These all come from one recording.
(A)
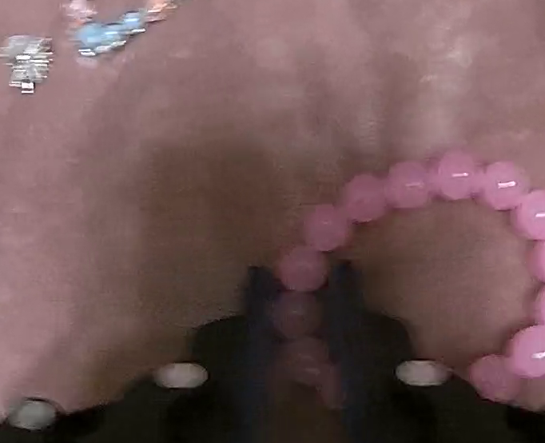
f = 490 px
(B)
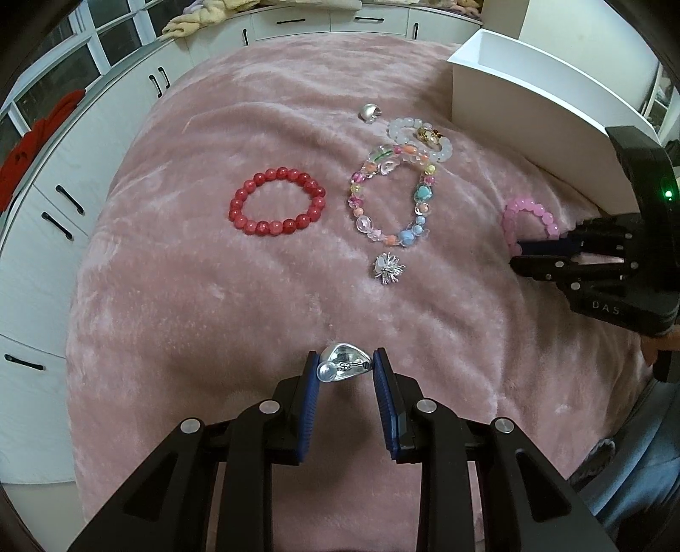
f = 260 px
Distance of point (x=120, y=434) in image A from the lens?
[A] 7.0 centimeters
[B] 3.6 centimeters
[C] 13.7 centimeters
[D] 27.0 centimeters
A

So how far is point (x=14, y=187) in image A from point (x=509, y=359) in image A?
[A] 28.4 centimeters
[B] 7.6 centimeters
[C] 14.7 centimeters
C

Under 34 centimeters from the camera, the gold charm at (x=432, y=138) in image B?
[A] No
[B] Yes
B

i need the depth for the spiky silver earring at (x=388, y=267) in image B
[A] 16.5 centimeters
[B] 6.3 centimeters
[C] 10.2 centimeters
A

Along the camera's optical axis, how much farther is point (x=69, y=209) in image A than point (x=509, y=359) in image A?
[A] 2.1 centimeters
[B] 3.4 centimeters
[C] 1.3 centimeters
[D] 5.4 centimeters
B

